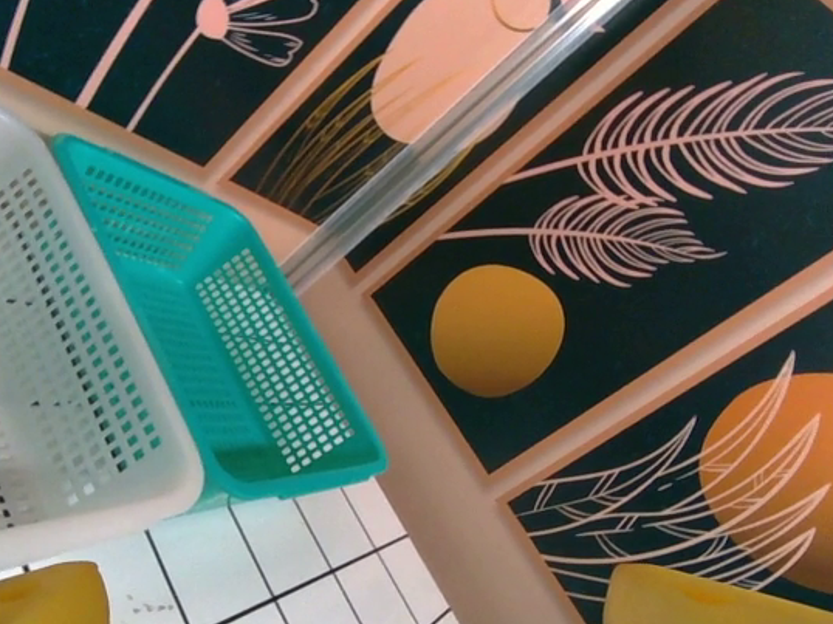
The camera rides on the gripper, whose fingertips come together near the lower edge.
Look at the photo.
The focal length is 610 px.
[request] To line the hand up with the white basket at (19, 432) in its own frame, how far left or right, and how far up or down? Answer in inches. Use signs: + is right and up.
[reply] (-8.9, -5.9)
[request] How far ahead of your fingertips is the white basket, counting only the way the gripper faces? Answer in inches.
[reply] 11.2
